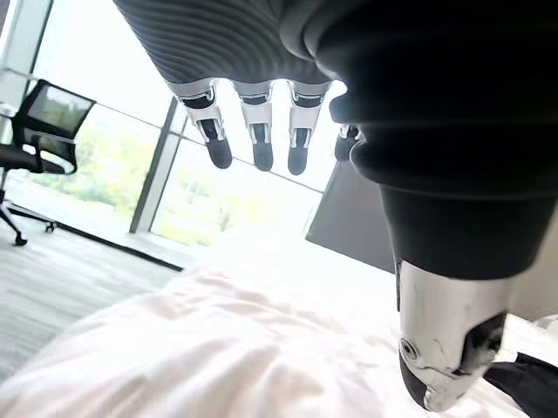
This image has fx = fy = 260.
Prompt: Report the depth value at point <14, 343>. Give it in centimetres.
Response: 86.4 centimetres

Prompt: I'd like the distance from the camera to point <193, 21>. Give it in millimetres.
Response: 69 millimetres

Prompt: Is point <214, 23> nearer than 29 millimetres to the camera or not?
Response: no

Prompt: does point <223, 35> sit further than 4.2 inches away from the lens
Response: no

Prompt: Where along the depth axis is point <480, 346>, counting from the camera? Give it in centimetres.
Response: 8.5 centimetres

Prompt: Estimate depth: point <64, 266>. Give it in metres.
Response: 1.392 metres

